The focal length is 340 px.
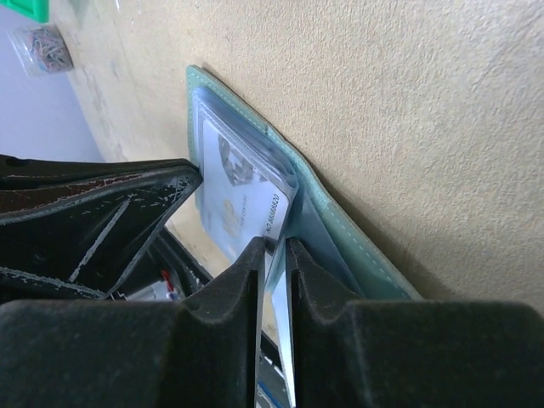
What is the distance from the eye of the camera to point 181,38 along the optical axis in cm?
16.4

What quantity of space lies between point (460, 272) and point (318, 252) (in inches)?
2.00

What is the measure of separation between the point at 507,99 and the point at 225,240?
0.152 m

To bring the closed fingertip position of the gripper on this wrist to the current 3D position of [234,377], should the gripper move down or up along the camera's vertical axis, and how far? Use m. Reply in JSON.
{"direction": "down", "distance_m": 0.017}

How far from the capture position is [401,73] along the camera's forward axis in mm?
80

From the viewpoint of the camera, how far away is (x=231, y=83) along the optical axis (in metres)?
0.144

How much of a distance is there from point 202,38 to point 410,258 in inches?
4.98

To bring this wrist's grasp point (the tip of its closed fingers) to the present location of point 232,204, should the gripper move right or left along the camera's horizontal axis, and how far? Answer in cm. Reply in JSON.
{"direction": "left", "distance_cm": 2.1}

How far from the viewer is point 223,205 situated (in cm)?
17.1

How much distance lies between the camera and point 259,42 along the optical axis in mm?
118

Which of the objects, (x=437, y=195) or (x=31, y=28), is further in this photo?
(x=31, y=28)

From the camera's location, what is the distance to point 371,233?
0.112 m

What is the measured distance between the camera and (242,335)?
0.067 m

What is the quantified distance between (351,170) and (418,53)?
4.1 centimetres

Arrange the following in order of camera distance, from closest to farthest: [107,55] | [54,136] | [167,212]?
[167,212] < [107,55] < [54,136]

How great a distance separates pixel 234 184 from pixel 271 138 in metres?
0.030

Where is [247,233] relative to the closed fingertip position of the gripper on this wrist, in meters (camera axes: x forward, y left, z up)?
(0.011, 0.013, 0.004)

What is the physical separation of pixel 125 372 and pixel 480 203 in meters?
0.079

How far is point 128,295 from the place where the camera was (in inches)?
17.18

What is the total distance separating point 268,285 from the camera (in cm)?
17.1

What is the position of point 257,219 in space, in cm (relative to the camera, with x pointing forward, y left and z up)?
(14.7, 0.9, -0.5)

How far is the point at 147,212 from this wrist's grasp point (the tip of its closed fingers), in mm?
70

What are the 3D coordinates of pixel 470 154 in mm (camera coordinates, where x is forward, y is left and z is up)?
(75, -44, 12)

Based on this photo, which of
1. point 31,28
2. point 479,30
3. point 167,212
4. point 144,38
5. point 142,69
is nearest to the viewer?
point 479,30

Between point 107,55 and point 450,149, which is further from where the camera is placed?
point 107,55

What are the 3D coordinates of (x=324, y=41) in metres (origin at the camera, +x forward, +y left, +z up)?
(0.095, -0.013, 0.048)

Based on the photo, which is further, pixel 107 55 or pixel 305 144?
pixel 107 55
